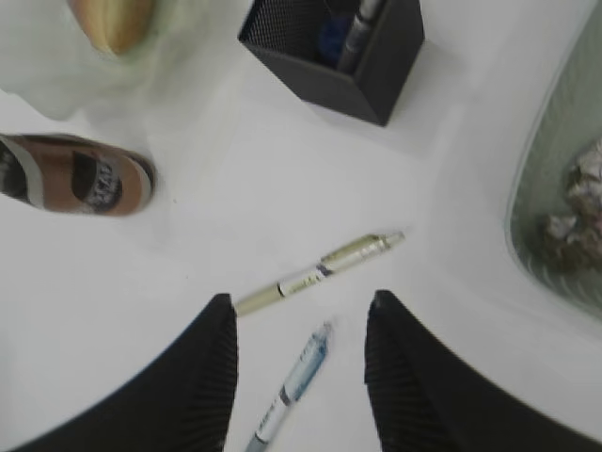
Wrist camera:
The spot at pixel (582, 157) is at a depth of 27.7 centimetres.
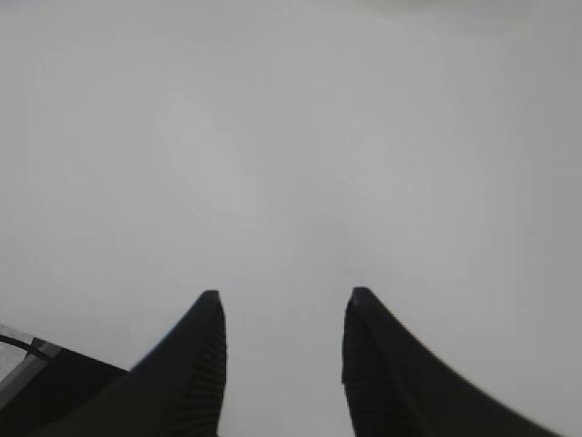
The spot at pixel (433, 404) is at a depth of 7.2 centimetres.
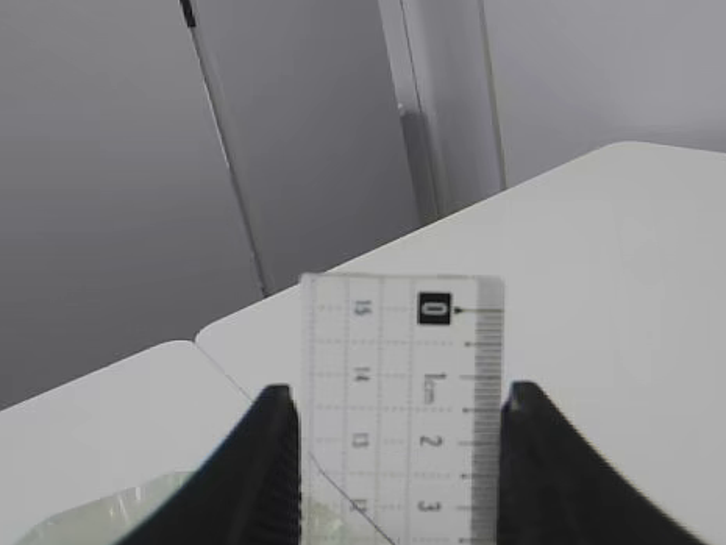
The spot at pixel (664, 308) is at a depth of 60.2 centimetres.
